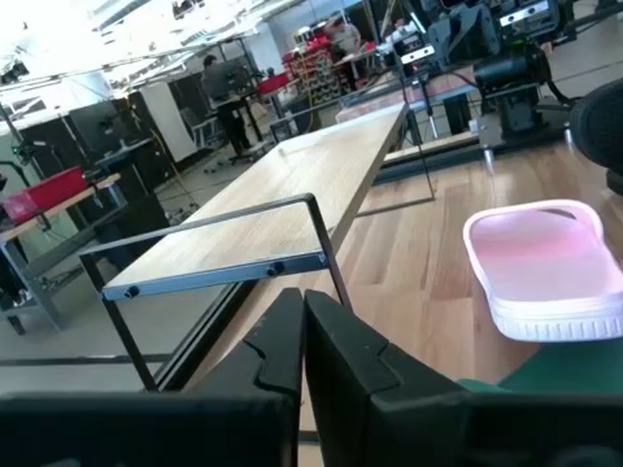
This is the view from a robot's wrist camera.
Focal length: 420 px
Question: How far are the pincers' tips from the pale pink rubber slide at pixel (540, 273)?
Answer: 28.5 centimetres.

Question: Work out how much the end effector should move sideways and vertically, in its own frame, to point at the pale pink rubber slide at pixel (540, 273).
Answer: 19.5 centimetres to the right and 7.8 centimetres down.

